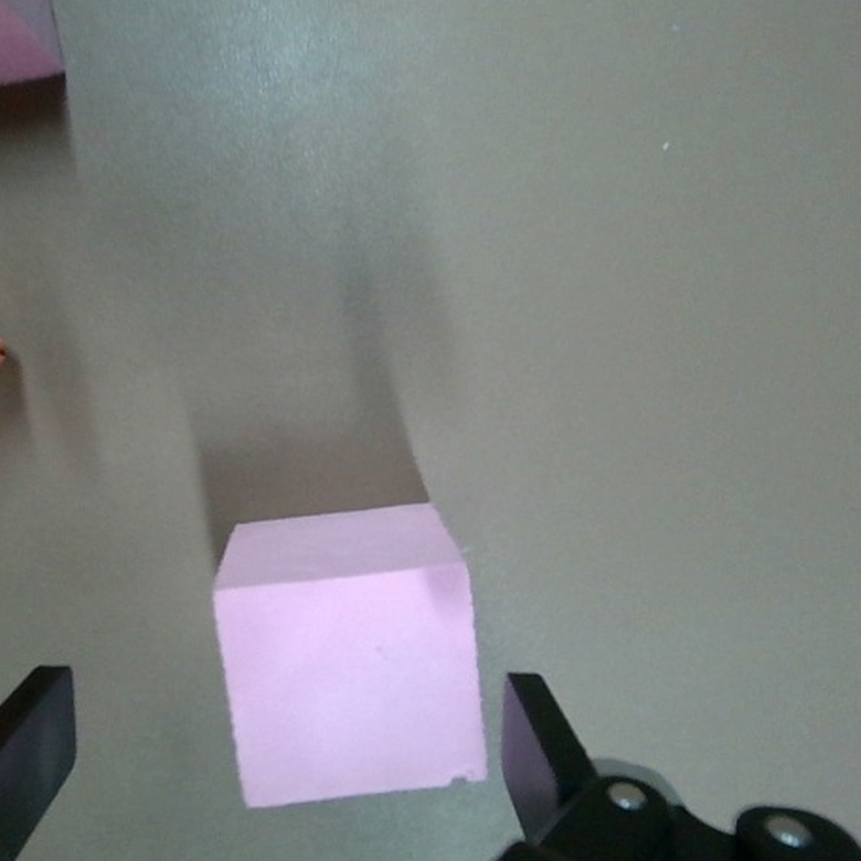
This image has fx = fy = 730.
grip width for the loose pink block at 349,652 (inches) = 2.4
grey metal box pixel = not in this picture
